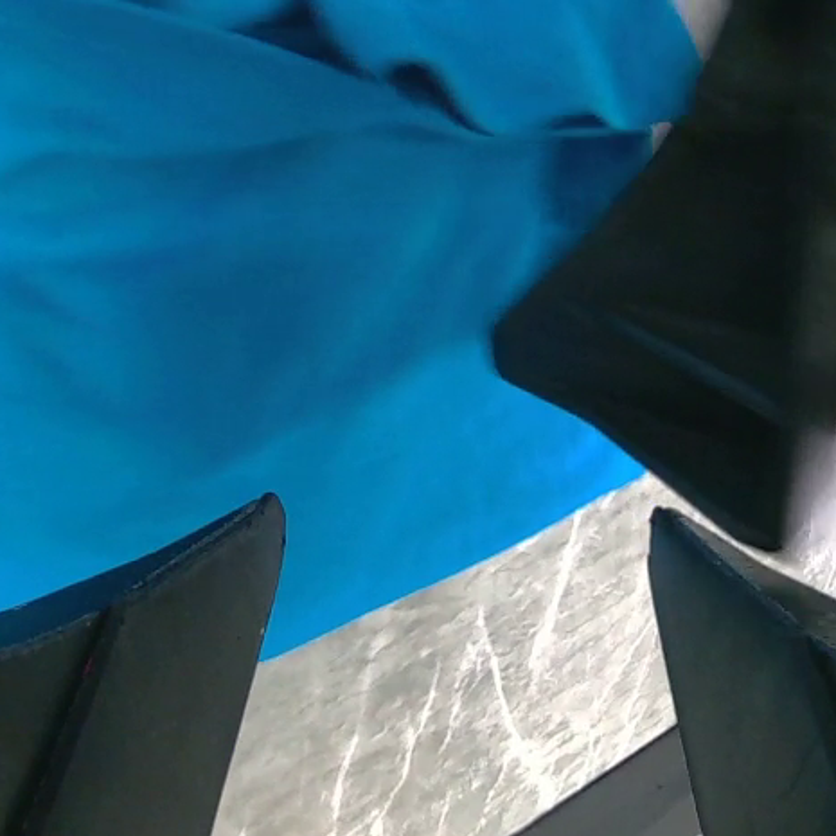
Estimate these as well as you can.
Within 4 centimeters, is the end effector aimed at the blue cloth at [220, 256]? (yes/no)
No

How far should the end effector advance along its axis to be level with the blue cloth at [220, 256]?
6.0 centimeters more.

